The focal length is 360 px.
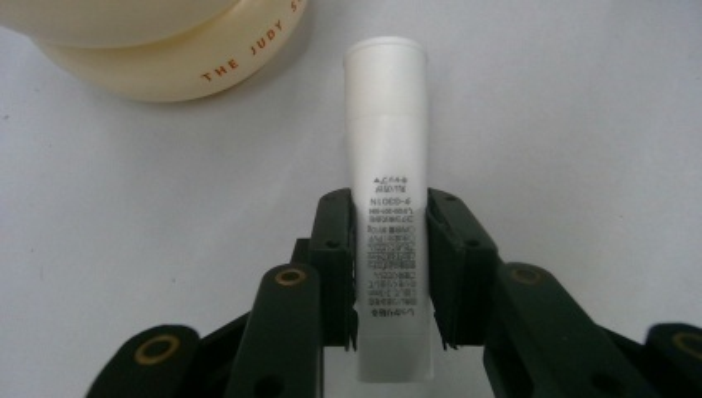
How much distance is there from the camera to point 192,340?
0.191 ft

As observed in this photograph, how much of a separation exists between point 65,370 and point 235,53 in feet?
0.397

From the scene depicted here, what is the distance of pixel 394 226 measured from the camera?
0.272 ft

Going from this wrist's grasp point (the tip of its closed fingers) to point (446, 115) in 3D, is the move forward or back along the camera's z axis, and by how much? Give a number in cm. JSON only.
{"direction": "forward", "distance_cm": 2.1}

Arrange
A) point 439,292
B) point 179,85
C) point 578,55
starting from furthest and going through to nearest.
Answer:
point 578,55
point 179,85
point 439,292

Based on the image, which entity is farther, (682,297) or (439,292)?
(682,297)

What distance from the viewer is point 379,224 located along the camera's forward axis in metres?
0.083

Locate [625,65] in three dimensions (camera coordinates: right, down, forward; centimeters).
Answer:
(10.5, -5.1, 13.7)

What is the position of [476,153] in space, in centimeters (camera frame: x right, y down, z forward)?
(4.6, -1.7, 13.2)

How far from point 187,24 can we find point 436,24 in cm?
9.2

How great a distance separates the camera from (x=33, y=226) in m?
0.130

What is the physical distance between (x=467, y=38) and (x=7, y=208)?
0.185 meters

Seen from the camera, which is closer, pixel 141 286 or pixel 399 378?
pixel 399 378

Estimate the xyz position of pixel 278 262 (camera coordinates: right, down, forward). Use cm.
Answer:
(-2.5, 2.2, 12.6)

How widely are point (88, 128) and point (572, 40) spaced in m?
0.190

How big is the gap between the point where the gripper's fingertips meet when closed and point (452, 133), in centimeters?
4.7

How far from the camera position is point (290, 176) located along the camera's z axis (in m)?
0.132

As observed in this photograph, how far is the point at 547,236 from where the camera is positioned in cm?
12.6

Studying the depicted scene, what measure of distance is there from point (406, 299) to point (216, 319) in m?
0.073

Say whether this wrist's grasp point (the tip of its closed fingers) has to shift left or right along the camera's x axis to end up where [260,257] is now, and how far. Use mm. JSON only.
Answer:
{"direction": "left", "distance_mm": 42}

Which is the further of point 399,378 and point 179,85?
point 179,85

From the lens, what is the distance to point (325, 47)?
0.141 meters

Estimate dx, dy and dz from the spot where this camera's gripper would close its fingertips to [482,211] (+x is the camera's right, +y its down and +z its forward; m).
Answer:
(0.037, -0.003, 0.015)

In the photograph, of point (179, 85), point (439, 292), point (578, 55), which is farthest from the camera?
point (578, 55)

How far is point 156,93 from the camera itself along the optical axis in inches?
4.70

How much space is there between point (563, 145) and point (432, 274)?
0.084 m

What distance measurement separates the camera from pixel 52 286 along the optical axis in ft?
0.415
